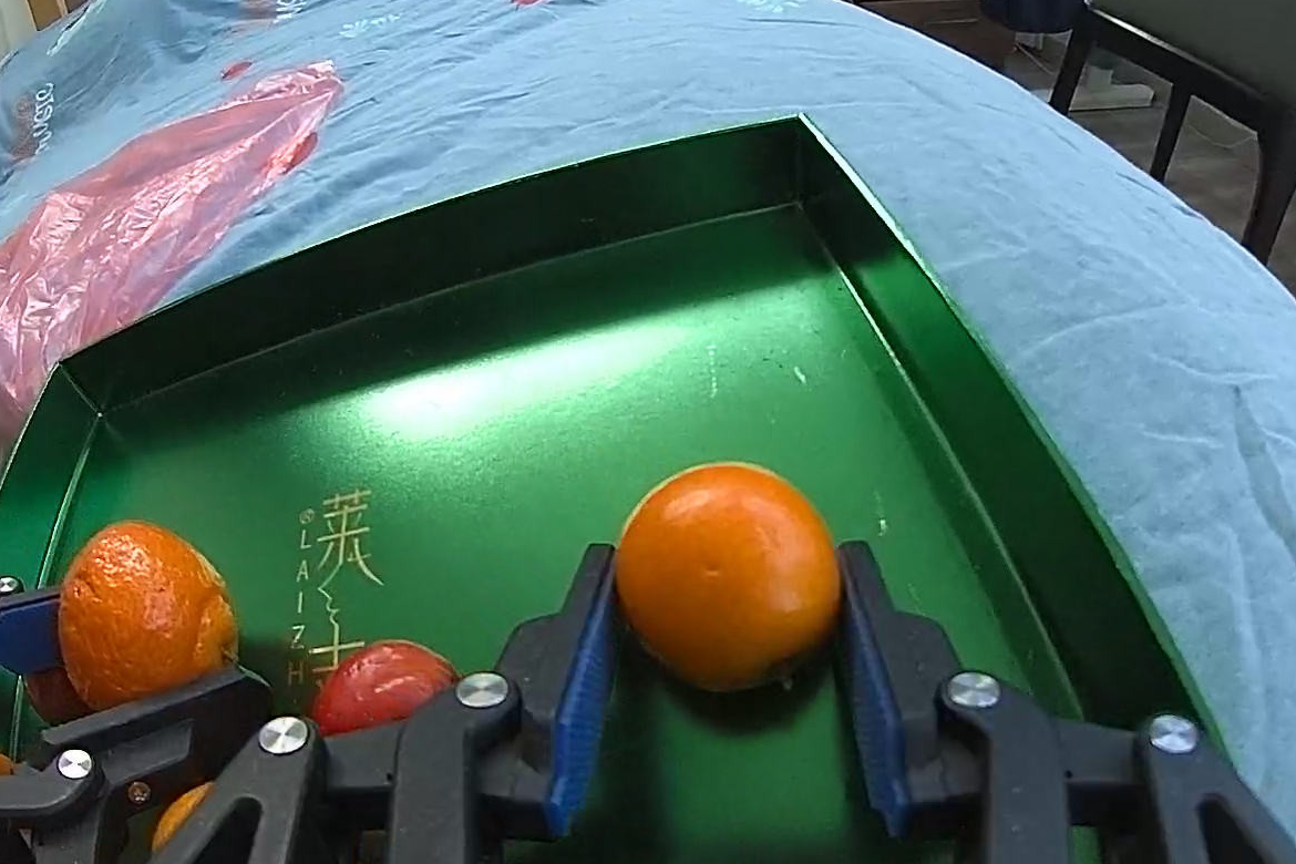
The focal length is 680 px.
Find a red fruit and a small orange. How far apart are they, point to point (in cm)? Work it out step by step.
Red fruit: pixel (379, 684), depth ~ 9.2 cm
Small orange: pixel (723, 558), depth ~ 9.8 cm
Difference in the image plane ~ 6.0 cm
Depth difference = 9.8 - 9.2 = 0.6 cm
Distance = sqrt(difference in the image plane**2 + depth difference**2) = sqrt(6.0**2 + 0.6**2) = 6.0 cm
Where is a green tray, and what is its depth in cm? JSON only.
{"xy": [398, 428], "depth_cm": 16.7}
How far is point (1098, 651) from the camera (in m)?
0.098
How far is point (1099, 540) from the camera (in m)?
0.096
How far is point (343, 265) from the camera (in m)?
0.188
